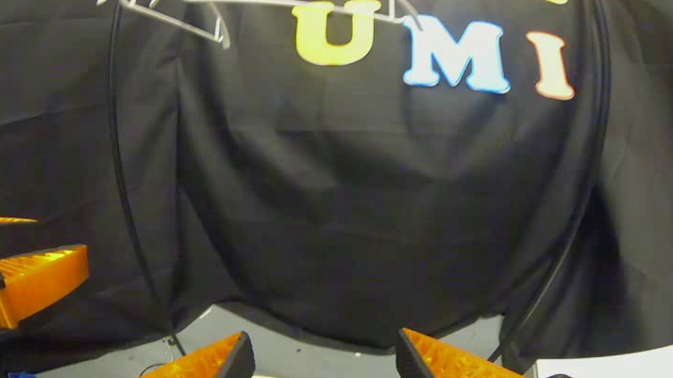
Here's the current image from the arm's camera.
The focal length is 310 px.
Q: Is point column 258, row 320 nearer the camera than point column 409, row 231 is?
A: No
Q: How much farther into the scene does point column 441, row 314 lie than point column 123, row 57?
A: 40.7 cm
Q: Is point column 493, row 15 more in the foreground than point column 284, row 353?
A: Yes
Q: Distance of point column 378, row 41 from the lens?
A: 83.8 cm
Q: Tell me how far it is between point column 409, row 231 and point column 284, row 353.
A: 76.3 cm
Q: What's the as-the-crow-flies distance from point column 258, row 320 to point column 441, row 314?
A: 79.5 cm
